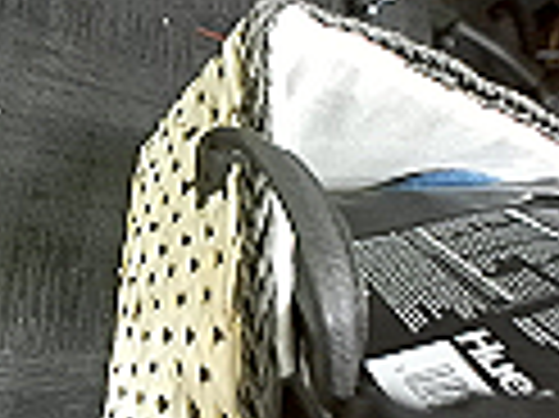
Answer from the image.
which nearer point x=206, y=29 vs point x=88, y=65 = point x=88, y=65
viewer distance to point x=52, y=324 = 523 millimetres
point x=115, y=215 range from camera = 602 millimetres
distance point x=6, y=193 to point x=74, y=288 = 160 millimetres
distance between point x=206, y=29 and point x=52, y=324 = 574 millimetres
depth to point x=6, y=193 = 518 millimetres
